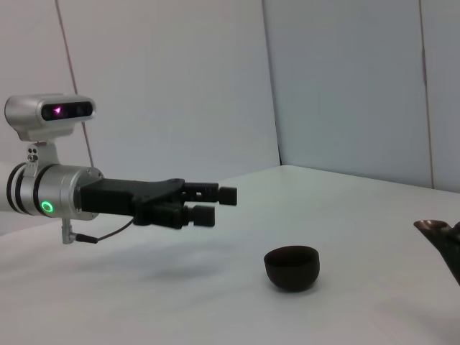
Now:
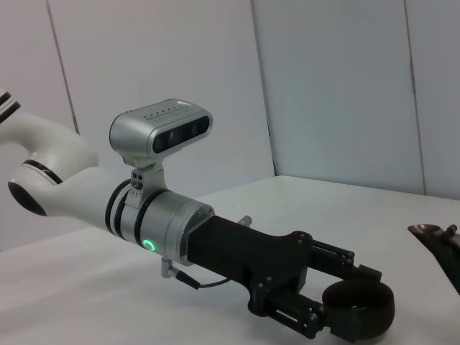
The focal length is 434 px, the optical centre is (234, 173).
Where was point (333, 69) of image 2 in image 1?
[342, 58]
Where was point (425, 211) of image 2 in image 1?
[431, 206]
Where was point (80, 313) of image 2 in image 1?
[78, 300]
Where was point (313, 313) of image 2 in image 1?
moved
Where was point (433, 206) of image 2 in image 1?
[440, 201]
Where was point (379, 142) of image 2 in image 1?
[387, 134]
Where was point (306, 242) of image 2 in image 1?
moved
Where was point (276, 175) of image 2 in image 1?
[281, 164]
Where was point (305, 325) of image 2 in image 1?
moved
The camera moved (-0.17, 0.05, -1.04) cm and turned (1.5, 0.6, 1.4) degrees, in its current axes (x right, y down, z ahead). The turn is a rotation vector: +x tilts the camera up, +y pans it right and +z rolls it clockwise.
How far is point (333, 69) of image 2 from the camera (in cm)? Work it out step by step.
In image 1: (342, 58)
Lens distortion: small
With the camera's turn undone = (342, 58) rotated by (-1.5, -0.6, -1.4) degrees = (334, 68)
Parallax in x = 334 − 333 = 1 px, too small to triangulate
Depth by eye ≈ 75.4 cm
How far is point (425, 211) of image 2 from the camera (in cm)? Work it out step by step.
In image 1: (431, 206)
Lens distortion: small
With the camera's turn undone = (431, 206) rotated by (-1.5, -0.6, -1.4) degrees = (427, 213)
Parallax in x = 427 − 425 = 2 px, too small to triangulate
Depth by eye ≈ 58.6 cm
